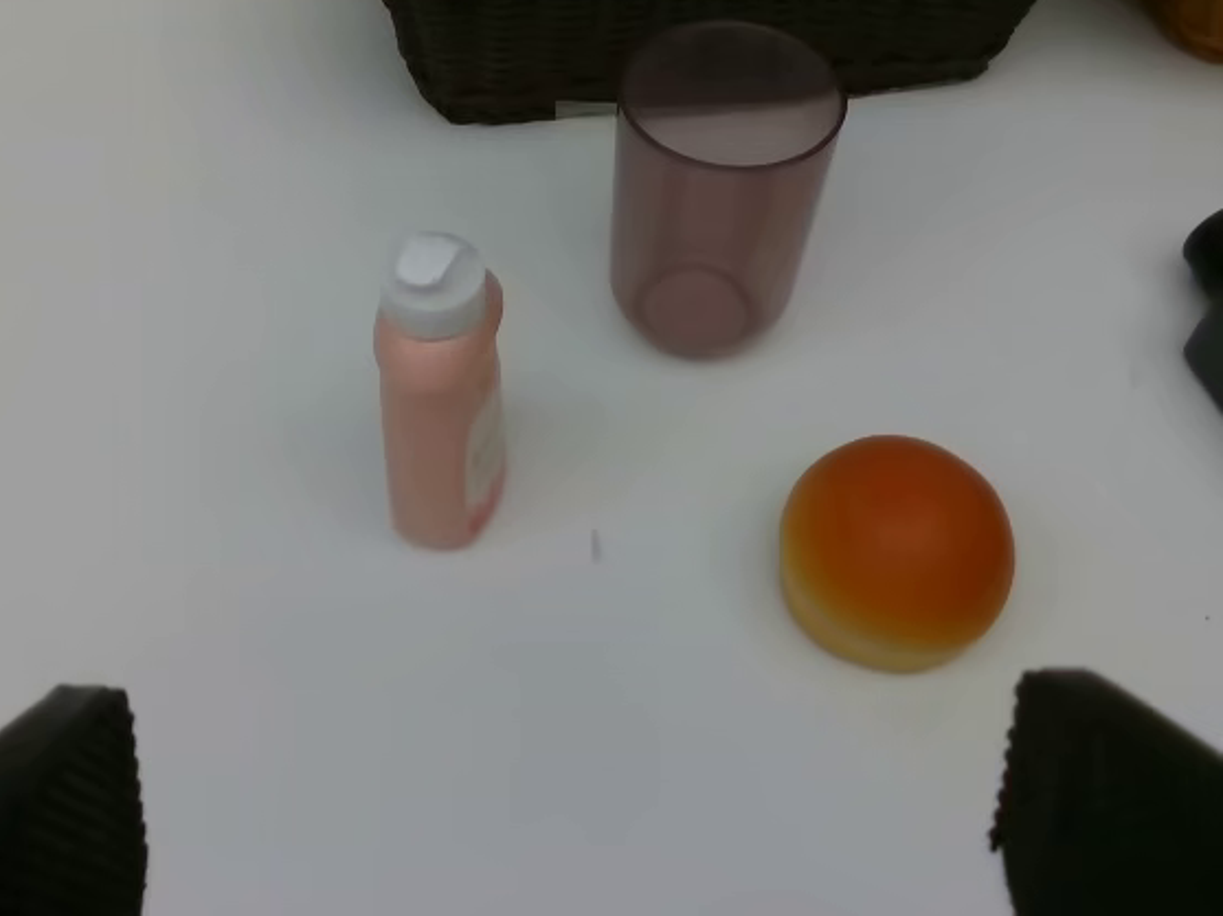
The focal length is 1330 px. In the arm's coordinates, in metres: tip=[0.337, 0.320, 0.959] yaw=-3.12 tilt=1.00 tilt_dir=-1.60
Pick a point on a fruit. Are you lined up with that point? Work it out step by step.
Fruit: at (899, 550)
Where the gripper would land if lowered straight down: below the picture
Gap right in the picture ~ 0.117 m
Gap up in the picture ~ 0.128 m
Picture right, in the arm's axes = (cos(yaw), sin(yaw)) = (cos(-3.12), sin(-3.12)) = (-1.000, -0.022)
Picture up, in the arm's axes = (-sin(yaw), cos(yaw)) = (0.022, -1.000)
Move = gap right * picture right + gap up * picture up = 0.117 * (-1.000, -0.022) + 0.128 * (0.022, -1.000) = (-0.114, -0.131) m
New position = tip + move = (0.337, 0.320) + (-0.114, -0.131) = (0.223, 0.189) m
Length of the move = sqrt((-0.114)**2 + (-0.131)**2) = 0.174 m
Lined up (within 0.02 m)? 0.174 >= 0.02, so no
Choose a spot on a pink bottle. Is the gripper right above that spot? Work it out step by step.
Pink bottle: at (442, 403)
Where the gripper would land if lowered straight down: below the picture
Gap right in the picture ~ -0.011 m
Gap up in the picture ~ 0.152 m
Picture right, in the arm's axes = (cos(yaw), sin(yaw)) = (cos(-3.12), sin(-3.12)) = (-1.000, -0.022)
Picture up, in the arm's axes = (-sin(yaw), cos(yaw)) = (0.022, -1.000)
Move = gap right * picture right + gap up * picture up = -0.011 * (-1.000, -0.022) + 0.152 * (0.022, -1.000) = (0.014, -0.152) m
New position = tip + move = (0.337, 0.320) + (0.014, -0.152) = (0.351, 0.168) m
Length of the move = sqrt(0.014**2 + (-0.152)**2) = 0.153 m
Lined up (within 0.02 m)? 0.153 >= 0.02, so no
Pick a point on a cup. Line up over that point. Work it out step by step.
Cup: at (719, 192)
Where the gripper would land if lowered straight down: below the picture
Gap right in the picture ~ 0.067 m
Gap up in the picture ~ 0.222 m
Picture right, in the arm's axes = (cos(yaw), sin(yaw)) = (cos(-3.12), sin(-3.12)) = (-1.000, -0.022)
Picture up, in the arm's axes = (-sin(yaw), cos(yaw)) = (0.022, -1.000)
Move = gap right * picture right + gap up * picture up = 0.067 * (-1.000, -0.022) + 0.222 * (0.022, -1.000) = (-0.062, -0.223) m
New position = tip + move = (0.337, 0.320) + (-0.062, -0.223) = (0.275, 0.097) m
Length of the move = sqrt((-0.062)**2 + (-0.223)**2) = 0.231 m
Lined up already (within 0.02 m)? 0.231 >= 0.02, so no
